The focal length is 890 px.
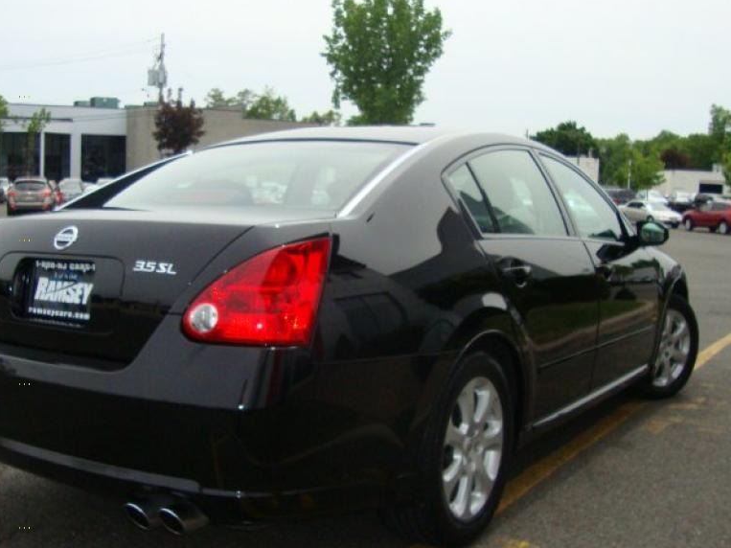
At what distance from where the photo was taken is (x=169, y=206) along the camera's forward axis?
3263 mm

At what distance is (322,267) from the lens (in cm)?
272

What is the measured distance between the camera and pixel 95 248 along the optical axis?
9.37ft

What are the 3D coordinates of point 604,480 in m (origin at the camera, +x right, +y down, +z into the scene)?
(1.10, 0.96, 4.21)

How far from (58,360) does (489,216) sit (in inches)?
70.4

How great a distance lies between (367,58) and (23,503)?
56.5 meters

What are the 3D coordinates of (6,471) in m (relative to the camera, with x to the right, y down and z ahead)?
(-1.65, 0.91, 4.03)

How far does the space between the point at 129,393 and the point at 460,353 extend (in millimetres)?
1157

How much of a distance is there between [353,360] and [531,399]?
1.25m

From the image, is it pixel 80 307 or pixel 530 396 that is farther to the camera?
pixel 530 396

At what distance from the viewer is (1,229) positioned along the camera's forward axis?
3.20 meters

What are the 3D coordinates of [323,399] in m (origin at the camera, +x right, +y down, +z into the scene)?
(-0.12, 0.37, 2.64)

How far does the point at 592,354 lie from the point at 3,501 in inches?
107

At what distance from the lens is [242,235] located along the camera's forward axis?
2704 mm

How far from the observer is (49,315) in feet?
9.55

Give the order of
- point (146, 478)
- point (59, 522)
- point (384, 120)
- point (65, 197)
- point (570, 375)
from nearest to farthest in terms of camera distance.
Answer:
1. point (146, 478)
2. point (59, 522)
3. point (570, 375)
4. point (65, 197)
5. point (384, 120)

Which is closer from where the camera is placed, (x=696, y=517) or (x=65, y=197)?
(x=696, y=517)

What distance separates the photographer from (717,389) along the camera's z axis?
6235 mm

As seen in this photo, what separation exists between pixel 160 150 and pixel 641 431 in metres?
59.0

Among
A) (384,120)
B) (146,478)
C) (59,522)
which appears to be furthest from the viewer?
(384,120)

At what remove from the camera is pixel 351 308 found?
2748 mm

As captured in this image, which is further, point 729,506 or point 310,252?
point 729,506

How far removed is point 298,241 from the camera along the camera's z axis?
2712 millimetres
